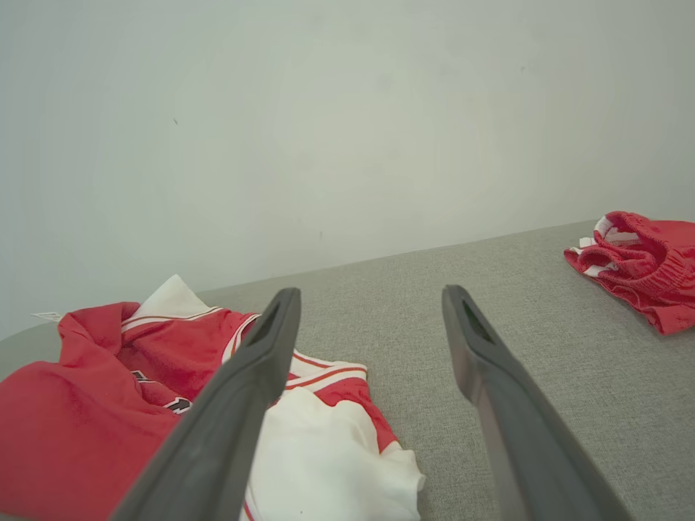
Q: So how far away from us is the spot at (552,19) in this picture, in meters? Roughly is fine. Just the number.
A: 0.51
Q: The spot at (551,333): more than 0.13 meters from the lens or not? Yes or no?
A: Yes
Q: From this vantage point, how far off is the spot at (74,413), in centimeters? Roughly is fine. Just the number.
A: 24
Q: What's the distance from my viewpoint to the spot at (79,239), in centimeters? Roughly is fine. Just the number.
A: 75
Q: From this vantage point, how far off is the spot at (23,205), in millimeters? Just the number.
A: 737
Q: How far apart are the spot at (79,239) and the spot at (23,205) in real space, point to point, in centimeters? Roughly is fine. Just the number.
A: 12
